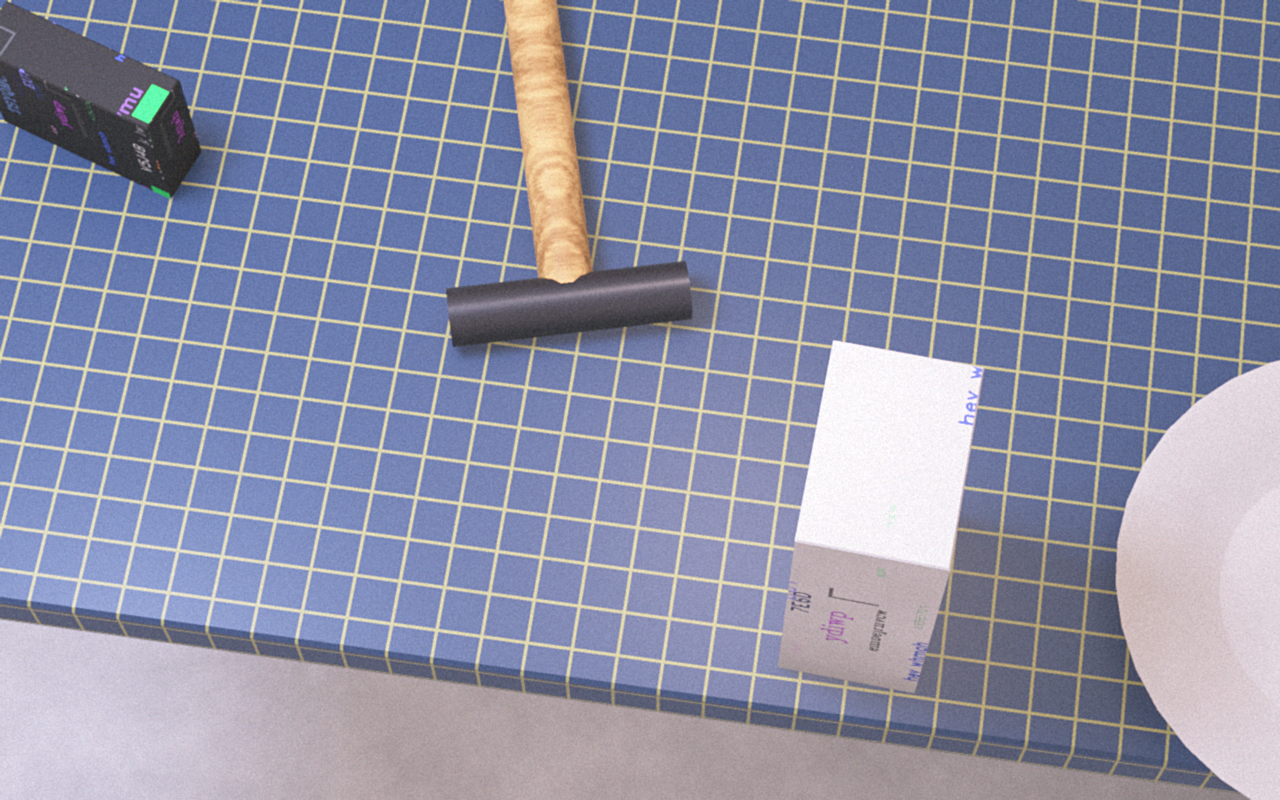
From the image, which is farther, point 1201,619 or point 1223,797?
point 1223,797

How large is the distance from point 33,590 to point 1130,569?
1.583ft

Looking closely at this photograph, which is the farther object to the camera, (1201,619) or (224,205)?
(224,205)

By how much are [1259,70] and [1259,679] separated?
30.7 cm

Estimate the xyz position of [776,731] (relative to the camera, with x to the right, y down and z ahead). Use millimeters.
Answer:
(94, 228, 1919)

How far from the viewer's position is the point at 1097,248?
4.270 ft

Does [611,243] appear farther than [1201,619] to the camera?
Yes

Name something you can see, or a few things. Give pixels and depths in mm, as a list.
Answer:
- box (94,102): 1255 mm

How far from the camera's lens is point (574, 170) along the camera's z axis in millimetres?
1296

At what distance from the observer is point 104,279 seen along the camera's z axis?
129.7cm

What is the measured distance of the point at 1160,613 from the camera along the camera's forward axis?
1.215 meters

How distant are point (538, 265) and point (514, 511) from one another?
4.56 inches

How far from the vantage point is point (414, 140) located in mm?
1325

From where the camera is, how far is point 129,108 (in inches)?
49.36

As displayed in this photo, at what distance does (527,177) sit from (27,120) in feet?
0.780

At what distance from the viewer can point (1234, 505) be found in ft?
4.082

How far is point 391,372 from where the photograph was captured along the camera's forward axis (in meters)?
1.278

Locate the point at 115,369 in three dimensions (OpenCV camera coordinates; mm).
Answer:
(-240, -14, 1279)
